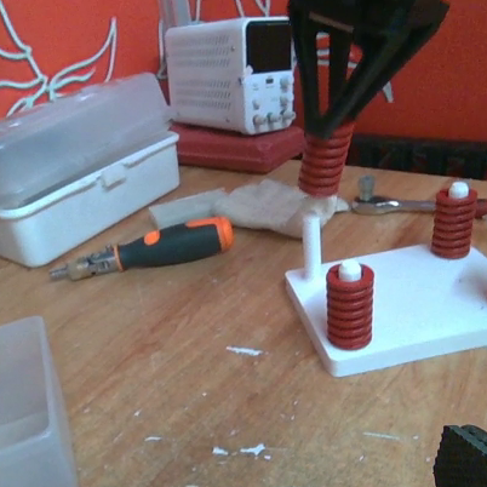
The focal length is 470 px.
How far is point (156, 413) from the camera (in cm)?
31.4
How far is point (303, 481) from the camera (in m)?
0.256
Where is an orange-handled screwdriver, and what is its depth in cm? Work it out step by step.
Position in the image: (195, 240)
Edge pixels: (51, 275), (231, 230)
Span in pixels = sqrt((231 - 51)**2 + (275 - 230)**2) = 186 px
True span ~ 18.7 cm
Depth = focal length * true span / span in pixels = 470 * 18.7 / 186 = 47.3 cm
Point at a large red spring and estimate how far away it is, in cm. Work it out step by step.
Position in the image: (325, 156)
Edge pixels: (304, 153), (344, 161)
Span in pixels = sqrt((344 - 304)**2 + (161 - 153)**2) = 41 px
True span ~ 2.7 cm
Depth = focal length * true span / span in pixels = 470 * 2.7 / 41 = 31.0 cm
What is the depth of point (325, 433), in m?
0.281
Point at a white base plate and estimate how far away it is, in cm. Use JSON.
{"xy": [433, 310], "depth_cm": 33.6}
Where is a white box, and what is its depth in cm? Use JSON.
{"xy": [34, 234], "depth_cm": 49.1}
